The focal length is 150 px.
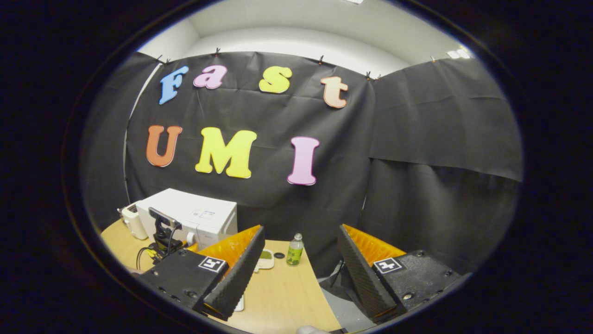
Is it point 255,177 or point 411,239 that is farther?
point 255,177

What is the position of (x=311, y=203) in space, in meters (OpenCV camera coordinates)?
(0.076, 0.236, 0.893)

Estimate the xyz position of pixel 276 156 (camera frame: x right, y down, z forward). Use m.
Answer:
(-0.130, -0.093, 0.843)

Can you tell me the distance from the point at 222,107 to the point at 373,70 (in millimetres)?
1285

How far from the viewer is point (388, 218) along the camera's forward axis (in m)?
0.68

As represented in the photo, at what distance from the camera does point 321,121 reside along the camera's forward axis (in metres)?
0.87

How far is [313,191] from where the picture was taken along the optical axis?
0.89 metres

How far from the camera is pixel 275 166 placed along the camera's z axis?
84.7 cm

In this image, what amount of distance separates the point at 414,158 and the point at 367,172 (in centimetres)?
37.2

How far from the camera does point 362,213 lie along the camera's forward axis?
35.86 inches

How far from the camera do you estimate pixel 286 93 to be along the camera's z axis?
0.82m

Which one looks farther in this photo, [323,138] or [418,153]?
[323,138]

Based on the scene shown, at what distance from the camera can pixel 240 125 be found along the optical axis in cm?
77.4

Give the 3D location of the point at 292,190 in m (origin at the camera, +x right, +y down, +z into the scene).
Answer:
(-0.040, 0.138, 0.867)

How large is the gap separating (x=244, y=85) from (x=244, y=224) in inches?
39.57

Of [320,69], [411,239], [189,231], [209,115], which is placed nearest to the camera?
[189,231]

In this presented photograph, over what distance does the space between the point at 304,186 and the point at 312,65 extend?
100.1 centimetres

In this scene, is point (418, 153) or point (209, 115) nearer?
point (418, 153)

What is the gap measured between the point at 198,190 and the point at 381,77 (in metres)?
1.58

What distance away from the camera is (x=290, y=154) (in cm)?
85.8

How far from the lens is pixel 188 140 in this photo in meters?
0.64

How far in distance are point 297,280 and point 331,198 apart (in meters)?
0.60

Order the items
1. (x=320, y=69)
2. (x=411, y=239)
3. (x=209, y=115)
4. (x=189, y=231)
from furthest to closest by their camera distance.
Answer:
(x=320, y=69) → (x=209, y=115) → (x=411, y=239) → (x=189, y=231)
